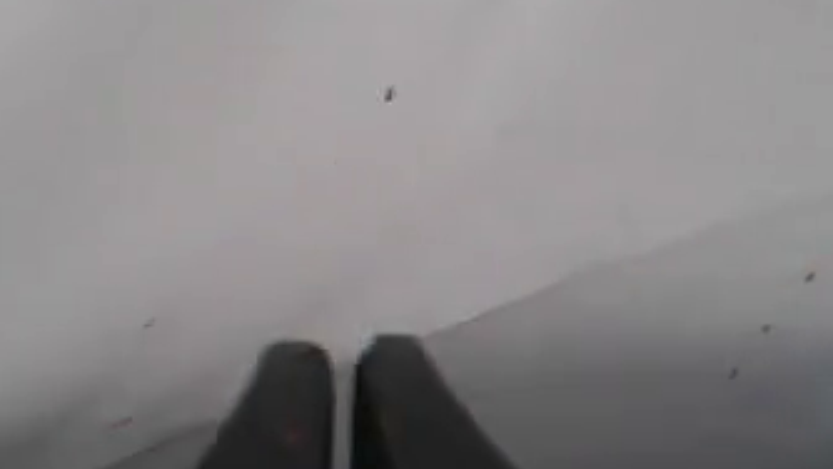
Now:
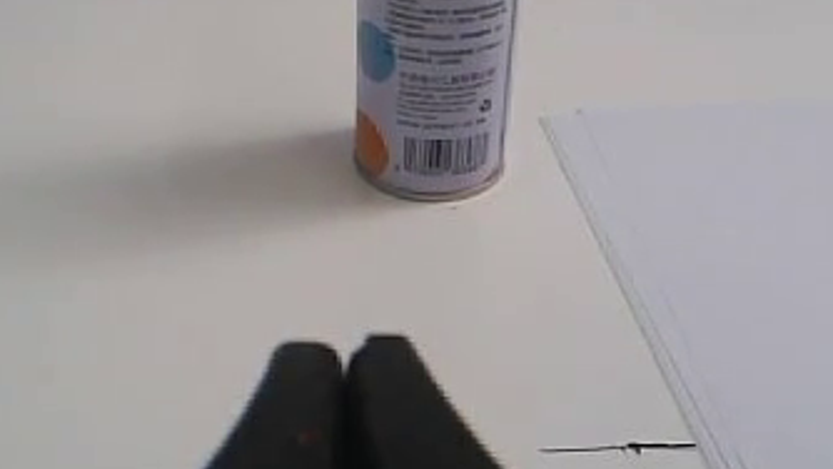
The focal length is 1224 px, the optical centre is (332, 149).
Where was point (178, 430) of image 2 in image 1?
out of view
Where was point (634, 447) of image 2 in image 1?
out of view
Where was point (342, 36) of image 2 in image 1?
out of view
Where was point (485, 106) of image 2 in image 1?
out of view
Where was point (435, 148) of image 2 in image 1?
out of view
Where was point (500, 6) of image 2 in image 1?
out of view
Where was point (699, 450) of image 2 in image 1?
out of view
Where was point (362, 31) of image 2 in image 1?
out of view
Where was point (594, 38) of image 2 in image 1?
out of view
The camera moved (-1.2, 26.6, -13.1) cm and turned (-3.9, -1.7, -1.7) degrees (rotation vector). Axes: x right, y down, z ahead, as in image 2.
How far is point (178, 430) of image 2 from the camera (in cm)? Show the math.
In image 1: out of view, so can't triangulate
Depth ≈ 36.9 cm
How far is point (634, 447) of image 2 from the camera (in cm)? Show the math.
In image 1: out of view, so can't triangulate
Depth ≈ 36.4 cm
